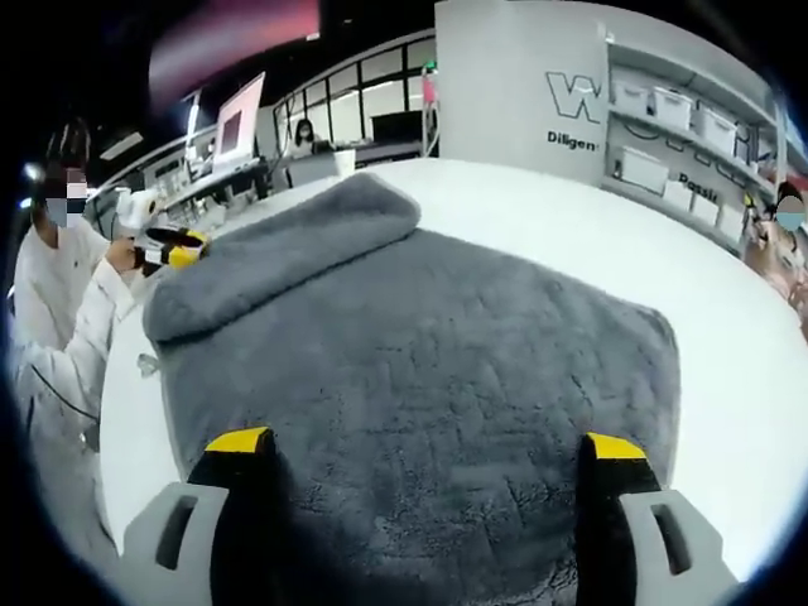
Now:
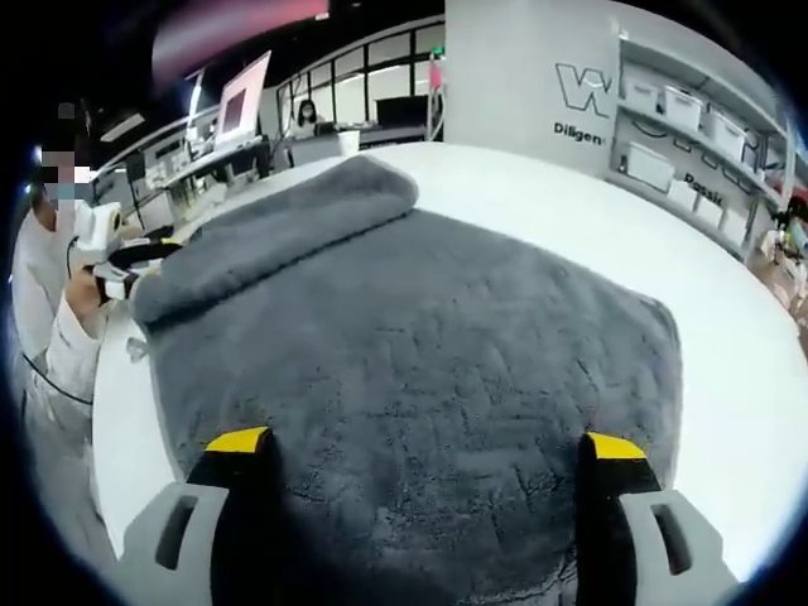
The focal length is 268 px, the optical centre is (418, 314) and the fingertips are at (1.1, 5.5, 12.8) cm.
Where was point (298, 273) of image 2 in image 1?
[305, 293]
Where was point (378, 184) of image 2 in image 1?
[379, 205]
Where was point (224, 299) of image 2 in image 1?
[233, 321]
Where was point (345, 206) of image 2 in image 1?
[348, 226]
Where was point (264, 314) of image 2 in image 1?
[272, 334]
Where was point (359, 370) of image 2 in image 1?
[360, 389]
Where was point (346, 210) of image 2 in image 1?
[349, 230]
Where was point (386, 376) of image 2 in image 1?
[386, 394]
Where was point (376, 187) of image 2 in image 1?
[378, 207]
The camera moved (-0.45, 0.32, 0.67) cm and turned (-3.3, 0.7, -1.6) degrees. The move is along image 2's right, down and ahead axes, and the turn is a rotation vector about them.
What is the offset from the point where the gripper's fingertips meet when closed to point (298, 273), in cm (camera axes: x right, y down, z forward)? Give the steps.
Match in image 1: (305, 293)
Lens distortion: small
Corrected for the turn = (305, 293) rotated by (3.3, -0.7, 1.6) degrees = (301, 274)
Disparity in x = 301 - 298 = 3 px, too small to triangulate
Depth ≈ 20.8 cm
Right of the camera ≈ -10.1 cm
Down from the camera ≈ -3.5 cm
From the fingertips = (right, down, depth) - fingertips = (-10.1, -3.5, 20.8) - (1.1, 5.5, 12.8) = (-11.2, -9.0, 8.0) cm
Between the fingers? no
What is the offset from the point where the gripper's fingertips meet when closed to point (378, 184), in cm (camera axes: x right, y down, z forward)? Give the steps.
Match in image 1: (379, 205)
Lens distortion: small
Corrected for the turn = (379, 205) rotated by (3.3, -0.7, 1.6) degrees = (378, 185)
Disparity in y = 185 - 184 = 1 px, too small to triangulate
Depth ≈ 27.9 cm
Right of the camera ≈ -4.7 cm
Down from the camera ≈ -14.9 cm
From the fingertips = (right, down, depth) - fingertips = (-4.7, -14.9, 27.9) - (1.1, 5.5, 12.8) = (-5.8, -20.4, 15.1) cm
Between the fingers? no
